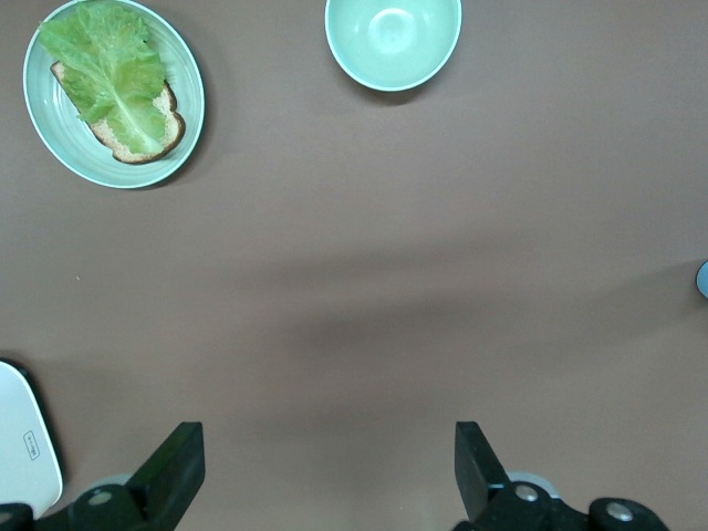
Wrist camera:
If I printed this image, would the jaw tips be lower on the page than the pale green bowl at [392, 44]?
Yep.
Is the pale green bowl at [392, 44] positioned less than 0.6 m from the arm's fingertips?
Yep.
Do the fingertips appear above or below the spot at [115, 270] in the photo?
Below.
